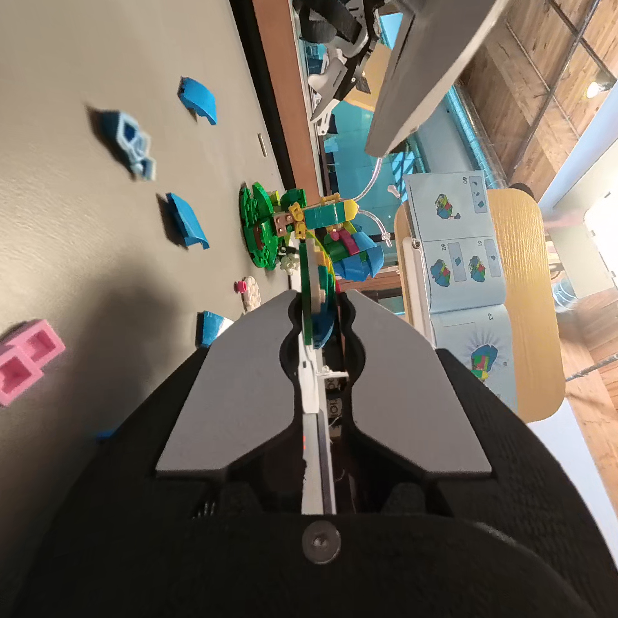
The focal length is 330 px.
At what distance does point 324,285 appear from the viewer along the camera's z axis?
11.9cm

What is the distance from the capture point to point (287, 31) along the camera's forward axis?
31.4 centimetres

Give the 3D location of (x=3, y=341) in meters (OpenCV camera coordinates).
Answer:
(-0.058, 0.006, 0.065)

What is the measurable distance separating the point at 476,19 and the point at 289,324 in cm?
8.9

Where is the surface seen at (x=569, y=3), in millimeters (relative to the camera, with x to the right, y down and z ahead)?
(2650, -3096, 3261)

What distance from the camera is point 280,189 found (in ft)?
1.465

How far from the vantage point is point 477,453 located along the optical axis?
0.065m

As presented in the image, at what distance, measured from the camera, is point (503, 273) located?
1.485ft

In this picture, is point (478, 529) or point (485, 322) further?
point (485, 322)

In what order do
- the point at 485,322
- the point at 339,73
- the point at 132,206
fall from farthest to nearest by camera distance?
the point at 339,73, the point at 485,322, the point at 132,206

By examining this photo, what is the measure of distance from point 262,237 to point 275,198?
78 millimetres

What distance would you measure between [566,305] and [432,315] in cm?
309.8

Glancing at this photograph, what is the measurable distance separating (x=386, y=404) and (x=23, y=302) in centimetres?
8.1

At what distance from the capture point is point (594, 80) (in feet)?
9.965

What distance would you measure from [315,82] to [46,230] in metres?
0.520

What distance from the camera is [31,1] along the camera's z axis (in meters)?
0.084

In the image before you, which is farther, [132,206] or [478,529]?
[132,206]

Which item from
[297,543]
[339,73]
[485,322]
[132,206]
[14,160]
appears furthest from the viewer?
[339,73]

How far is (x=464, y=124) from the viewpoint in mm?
4241

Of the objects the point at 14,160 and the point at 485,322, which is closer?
the point at 14,160

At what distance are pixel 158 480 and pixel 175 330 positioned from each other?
0.238 ft

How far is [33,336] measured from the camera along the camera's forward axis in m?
0.070

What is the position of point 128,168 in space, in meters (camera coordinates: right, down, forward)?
(-0.060, -0.046, 0.113)
